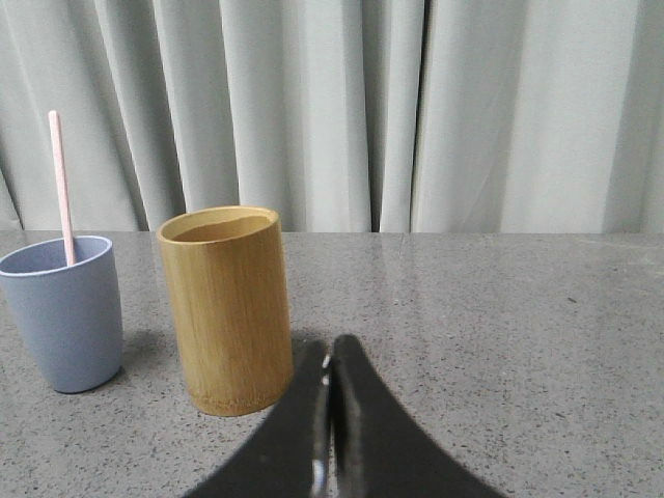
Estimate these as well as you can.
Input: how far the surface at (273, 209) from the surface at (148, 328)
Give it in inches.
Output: Estimated: 12 in.
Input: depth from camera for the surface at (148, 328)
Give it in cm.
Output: Maybe 48 cm.
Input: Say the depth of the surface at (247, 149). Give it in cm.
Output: That's 70 cm.
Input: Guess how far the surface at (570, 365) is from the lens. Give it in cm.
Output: Around 38 cm.
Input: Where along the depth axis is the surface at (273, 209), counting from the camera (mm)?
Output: It's about 734 mm away.
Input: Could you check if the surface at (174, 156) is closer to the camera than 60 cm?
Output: No
